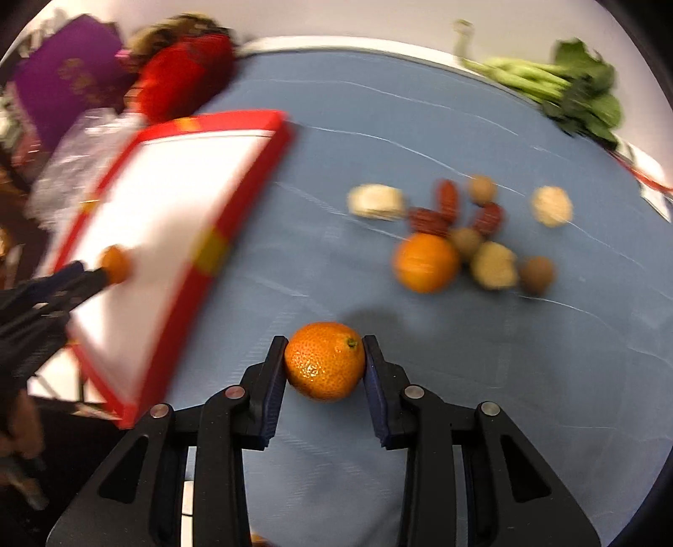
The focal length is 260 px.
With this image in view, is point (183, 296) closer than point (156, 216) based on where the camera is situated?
Yes

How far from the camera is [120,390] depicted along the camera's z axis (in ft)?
0.469

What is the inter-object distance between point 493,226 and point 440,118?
0.365 ft

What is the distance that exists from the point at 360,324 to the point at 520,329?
9.9 cm

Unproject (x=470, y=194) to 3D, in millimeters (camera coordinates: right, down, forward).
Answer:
(95, -52, 141)

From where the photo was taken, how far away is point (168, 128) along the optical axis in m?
0.228

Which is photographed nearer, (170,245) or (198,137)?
(170,245)

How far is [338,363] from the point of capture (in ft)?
0.309

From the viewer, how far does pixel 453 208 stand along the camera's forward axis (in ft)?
0.463

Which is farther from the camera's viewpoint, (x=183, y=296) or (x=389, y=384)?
(x=183, y=296)

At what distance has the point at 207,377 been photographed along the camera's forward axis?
13.6 cm

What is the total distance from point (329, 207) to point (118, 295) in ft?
0.626

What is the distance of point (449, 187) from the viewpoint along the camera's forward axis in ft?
0.473

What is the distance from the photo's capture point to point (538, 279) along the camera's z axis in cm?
11.1

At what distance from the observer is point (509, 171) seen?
0.148m

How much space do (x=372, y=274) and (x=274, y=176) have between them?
0.107 metres

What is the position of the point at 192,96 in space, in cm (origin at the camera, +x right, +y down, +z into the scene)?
(-17.1, -23.4, 24.5)

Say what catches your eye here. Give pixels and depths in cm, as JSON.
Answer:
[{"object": "tray", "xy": [210, 248], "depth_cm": 15.5}]
